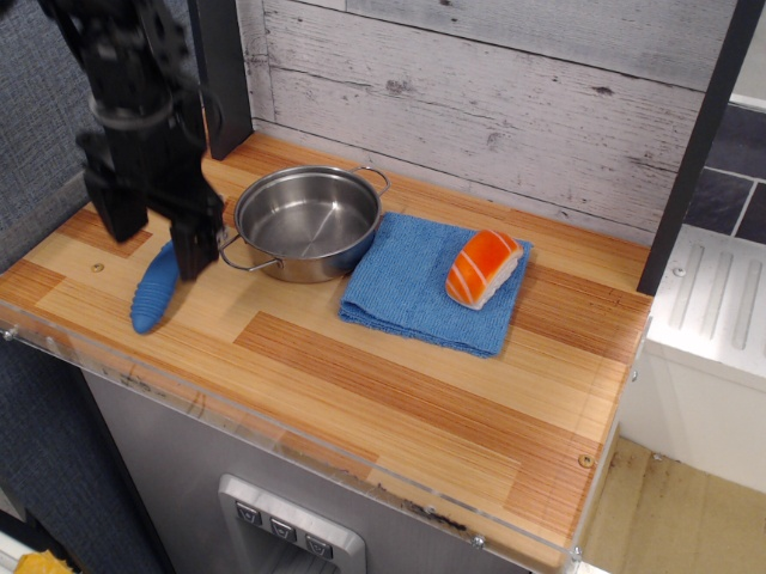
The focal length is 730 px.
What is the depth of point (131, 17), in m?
0.32
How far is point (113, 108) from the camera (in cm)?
35.8
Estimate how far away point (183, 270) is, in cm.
42.5
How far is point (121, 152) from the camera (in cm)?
38.2
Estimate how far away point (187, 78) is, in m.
0.39
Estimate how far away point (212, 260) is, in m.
0.44
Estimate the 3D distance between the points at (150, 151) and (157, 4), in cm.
7.7
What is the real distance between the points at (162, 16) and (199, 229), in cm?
11.3
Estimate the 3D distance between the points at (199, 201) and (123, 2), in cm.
11.1
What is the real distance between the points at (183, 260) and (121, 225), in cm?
6.0
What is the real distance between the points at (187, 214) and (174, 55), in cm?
8.4
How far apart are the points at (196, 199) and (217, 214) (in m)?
0.01
